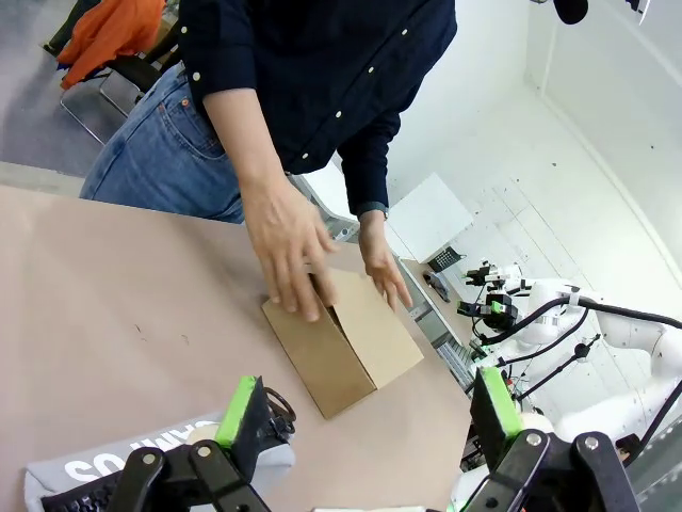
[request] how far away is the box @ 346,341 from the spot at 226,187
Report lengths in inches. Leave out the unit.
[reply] 13.2
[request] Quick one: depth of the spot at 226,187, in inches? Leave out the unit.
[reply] 24.2
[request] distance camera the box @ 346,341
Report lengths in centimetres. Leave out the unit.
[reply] 45.5
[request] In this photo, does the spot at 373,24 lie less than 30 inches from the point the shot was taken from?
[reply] yes
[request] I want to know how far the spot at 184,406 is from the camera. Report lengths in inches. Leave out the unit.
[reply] 12.5
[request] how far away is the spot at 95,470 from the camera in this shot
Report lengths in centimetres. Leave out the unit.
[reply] 19.3
